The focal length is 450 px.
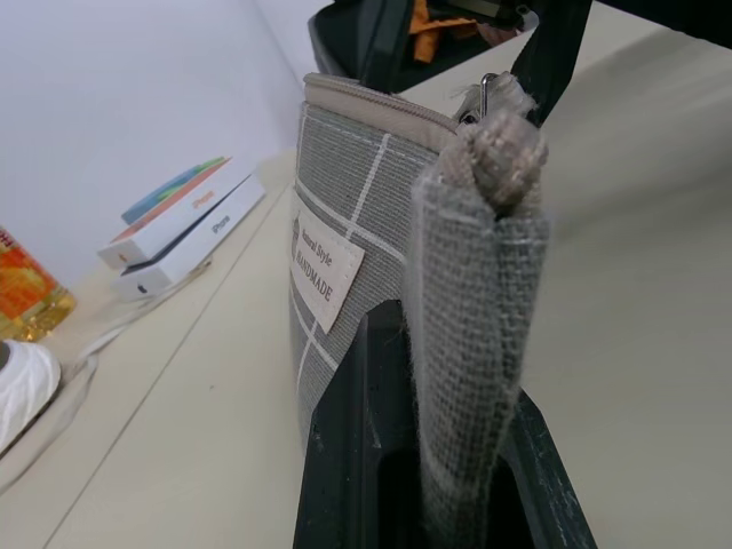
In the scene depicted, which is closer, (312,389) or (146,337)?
(312,389)

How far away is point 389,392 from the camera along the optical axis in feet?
0.21

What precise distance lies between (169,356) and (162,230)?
0.561ft

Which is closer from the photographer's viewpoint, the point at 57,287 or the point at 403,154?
the point at 403,154

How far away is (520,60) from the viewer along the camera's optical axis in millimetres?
156

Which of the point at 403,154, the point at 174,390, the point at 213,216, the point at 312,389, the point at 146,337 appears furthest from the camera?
the point at 213,216

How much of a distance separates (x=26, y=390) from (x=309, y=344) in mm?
278

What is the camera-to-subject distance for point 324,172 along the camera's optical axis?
4.89 inches

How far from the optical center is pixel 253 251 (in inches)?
15.08

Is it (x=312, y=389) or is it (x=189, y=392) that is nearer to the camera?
(x=312, y=389)

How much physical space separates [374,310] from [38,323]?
1.712ft

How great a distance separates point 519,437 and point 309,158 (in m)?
0.10

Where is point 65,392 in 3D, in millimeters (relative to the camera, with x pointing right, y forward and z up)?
(-216, 326, -84)

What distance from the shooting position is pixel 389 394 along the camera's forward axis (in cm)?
6.5

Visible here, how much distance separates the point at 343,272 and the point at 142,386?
22.3cm

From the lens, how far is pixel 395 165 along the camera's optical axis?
100mm

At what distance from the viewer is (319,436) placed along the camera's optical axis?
0.06m

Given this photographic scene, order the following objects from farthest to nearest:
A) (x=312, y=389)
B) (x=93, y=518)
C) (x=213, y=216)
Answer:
(x=213, y=216), (x=93, y=518), (x=312, y=389)

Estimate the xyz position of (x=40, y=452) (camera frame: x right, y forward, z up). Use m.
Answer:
(-0.197, 0.274, -0.108)

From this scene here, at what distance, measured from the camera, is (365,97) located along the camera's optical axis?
107 mm

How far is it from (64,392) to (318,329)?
0.29 meters

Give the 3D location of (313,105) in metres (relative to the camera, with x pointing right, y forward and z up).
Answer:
(-0.014, 0.128, 0.049)

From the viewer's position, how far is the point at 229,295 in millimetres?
330
